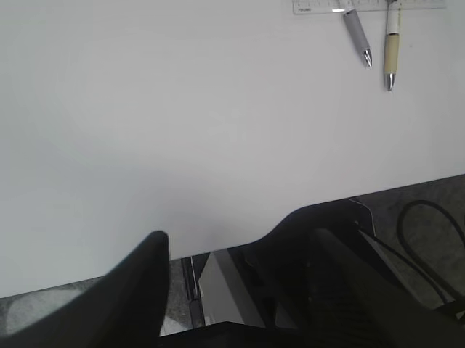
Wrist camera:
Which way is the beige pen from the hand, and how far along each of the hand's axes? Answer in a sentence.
To land the fingertips on the beige pen, translate the gripper 0.153 metres right, 0.070 metres up and 0.276 metres forward.
